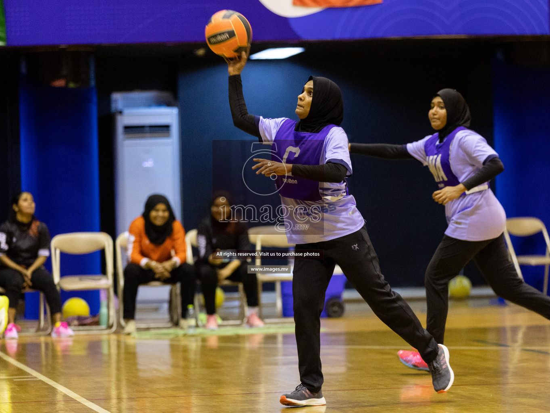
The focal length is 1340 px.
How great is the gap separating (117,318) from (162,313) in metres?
1.62

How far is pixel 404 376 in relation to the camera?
7922mm

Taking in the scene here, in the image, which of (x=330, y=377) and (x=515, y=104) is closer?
(x=330, y=377)

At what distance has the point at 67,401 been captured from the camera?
679 centimetres

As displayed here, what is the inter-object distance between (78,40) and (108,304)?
2.99 m

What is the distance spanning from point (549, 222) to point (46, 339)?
24.0 ft

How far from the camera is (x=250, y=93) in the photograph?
58.8 ft

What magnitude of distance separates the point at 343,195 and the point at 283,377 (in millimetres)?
1925

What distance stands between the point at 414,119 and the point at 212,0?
5.45 metres

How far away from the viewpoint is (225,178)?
34.1 ft

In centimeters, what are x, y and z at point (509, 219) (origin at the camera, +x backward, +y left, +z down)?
(-1670, -291, 16)

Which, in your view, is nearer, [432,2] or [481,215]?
[481,215]

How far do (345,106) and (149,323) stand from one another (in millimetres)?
5257

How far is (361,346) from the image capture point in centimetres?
1055

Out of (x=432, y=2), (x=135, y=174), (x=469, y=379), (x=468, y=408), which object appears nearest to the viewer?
(x=468, y=408)

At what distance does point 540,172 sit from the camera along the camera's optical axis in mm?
16799

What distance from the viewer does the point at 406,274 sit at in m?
19.5

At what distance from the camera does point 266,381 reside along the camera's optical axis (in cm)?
779

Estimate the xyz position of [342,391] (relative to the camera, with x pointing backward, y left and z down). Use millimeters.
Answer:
(-7143, -358, 980)

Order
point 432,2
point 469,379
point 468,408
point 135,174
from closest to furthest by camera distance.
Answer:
1. point 468,408
2. point 469,379
3. point 432,2
4. point 135,174

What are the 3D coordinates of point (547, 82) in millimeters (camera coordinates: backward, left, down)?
(-16768, -3401, -1540)

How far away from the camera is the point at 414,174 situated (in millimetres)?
19652

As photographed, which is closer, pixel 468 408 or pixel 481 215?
pixel 468 408
